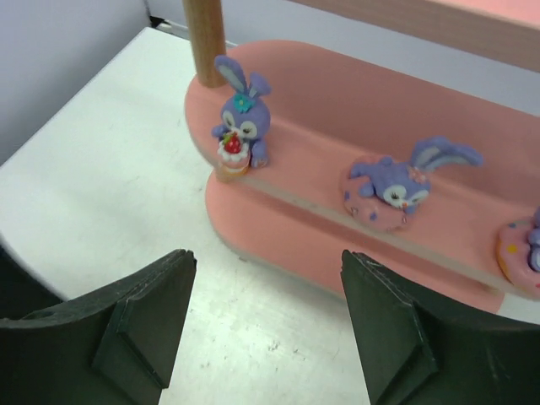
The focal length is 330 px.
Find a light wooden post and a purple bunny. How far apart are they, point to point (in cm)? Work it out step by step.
Light wooden post: at (203, 13), depth: about 25.0 cm
Purple bunny: at (245, 113), depth: about 23.0 cm
Offset in the image plane: about 8.9 cm
Depth offset = 25.0 - 23.0 = 2.0 cm
Total distance = sqrt(offset in the image plane^2 + depth offset^2) = sqrt(8.9^2 + 2.0^2) = 9.1 cm
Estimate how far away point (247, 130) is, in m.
0.237
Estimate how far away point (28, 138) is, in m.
0.574
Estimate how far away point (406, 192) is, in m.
0.213
